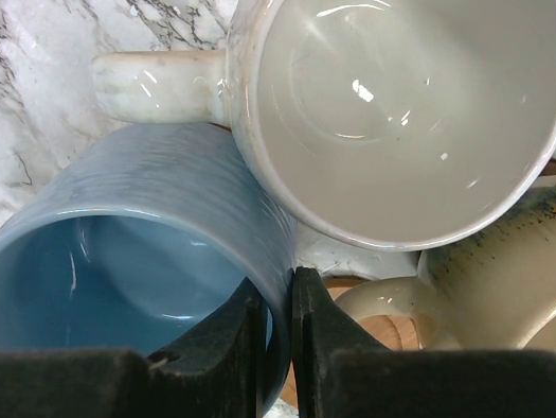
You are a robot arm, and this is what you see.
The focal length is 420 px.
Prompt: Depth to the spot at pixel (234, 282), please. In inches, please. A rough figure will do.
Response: ~8 in.

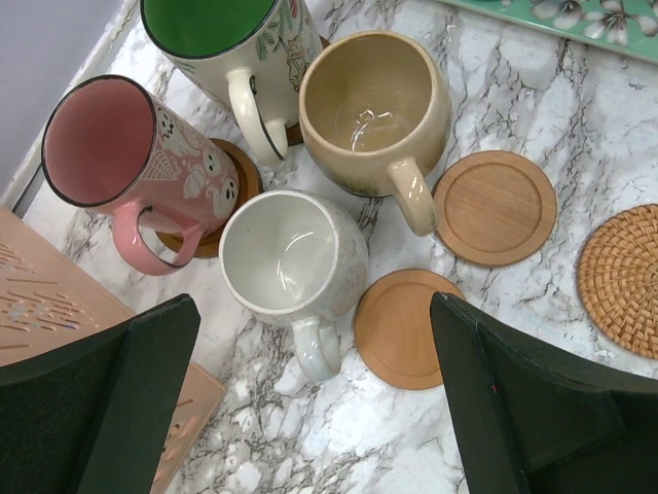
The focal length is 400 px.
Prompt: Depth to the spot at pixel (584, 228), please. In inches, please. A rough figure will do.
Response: ~12 in.

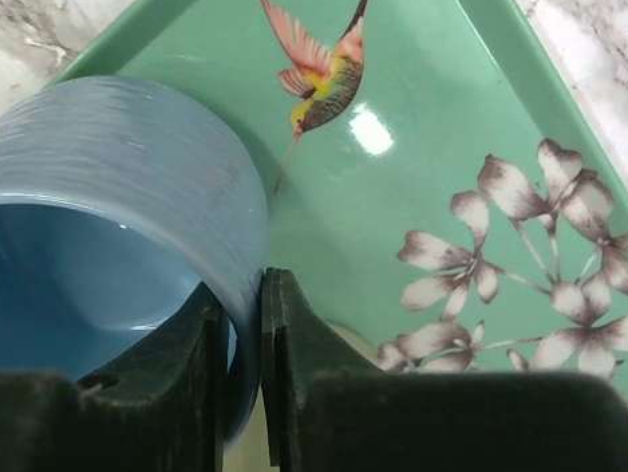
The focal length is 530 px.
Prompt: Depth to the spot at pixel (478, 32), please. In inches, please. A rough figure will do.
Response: ~8 in.

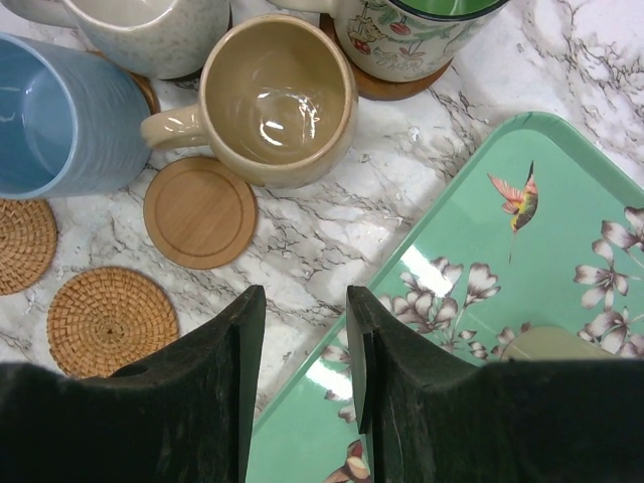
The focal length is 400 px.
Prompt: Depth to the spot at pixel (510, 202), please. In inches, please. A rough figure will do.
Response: ~13 in.

